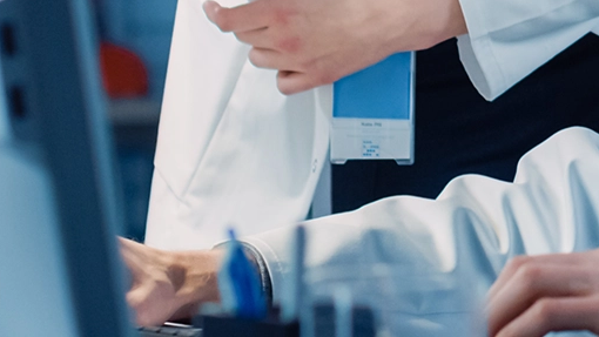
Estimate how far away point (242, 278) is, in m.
1.453
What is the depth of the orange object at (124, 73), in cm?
426.3
